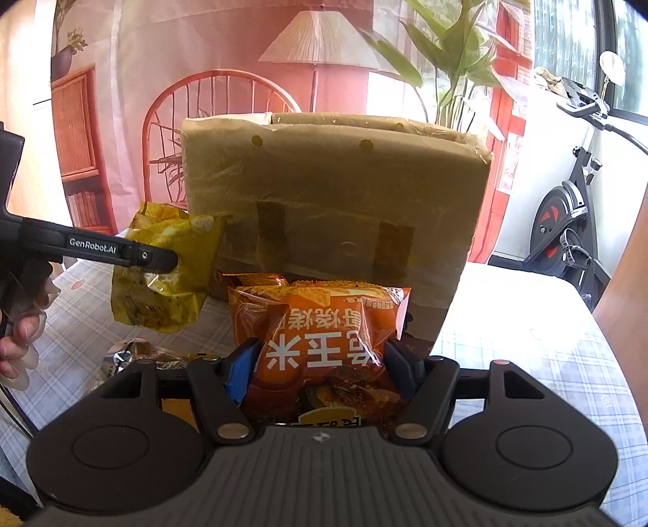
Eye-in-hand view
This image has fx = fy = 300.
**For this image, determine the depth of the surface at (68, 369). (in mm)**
approx. 248 millimeters

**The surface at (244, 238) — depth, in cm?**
approx. 29.4 centimeters

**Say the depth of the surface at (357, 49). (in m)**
approx. 0.479 meters

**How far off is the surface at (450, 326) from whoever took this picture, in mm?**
approx. 348 millimeters

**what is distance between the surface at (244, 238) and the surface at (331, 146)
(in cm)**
approx. 13.1 centimeters

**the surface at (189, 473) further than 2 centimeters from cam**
yes

